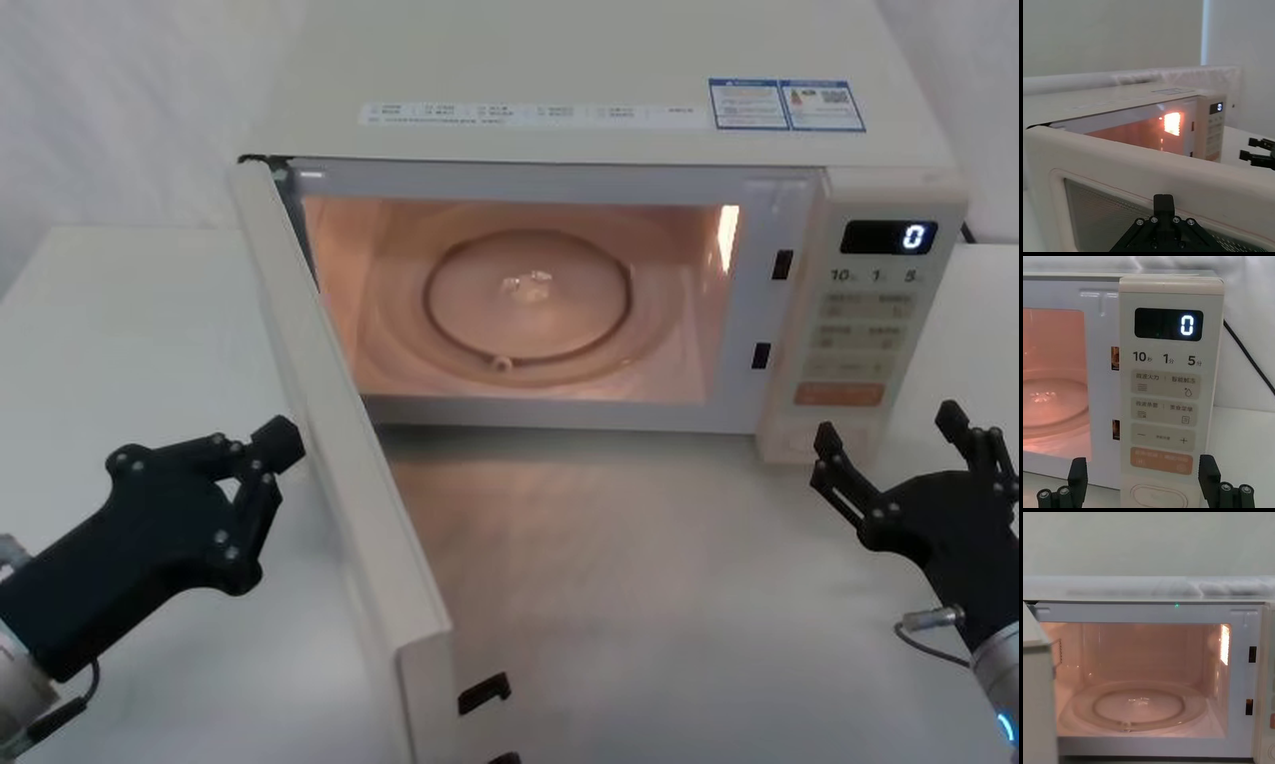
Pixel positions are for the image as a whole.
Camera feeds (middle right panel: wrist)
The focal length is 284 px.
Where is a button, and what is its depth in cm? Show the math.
Location: (1158, 497)
Endpoints: (1130, 492), (1187, 504)
Apparent size = √((1187 - 1130)² + (504 - 492)²) = 58 px
Physical size ≈ 5.7 cm
Distance from the camera = focal length · physical size / apparent size = 284 · 5.7 / 58 = 27.9 cm
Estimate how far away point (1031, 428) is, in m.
0.389
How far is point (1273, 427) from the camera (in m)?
0.485
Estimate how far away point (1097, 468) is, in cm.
29.1
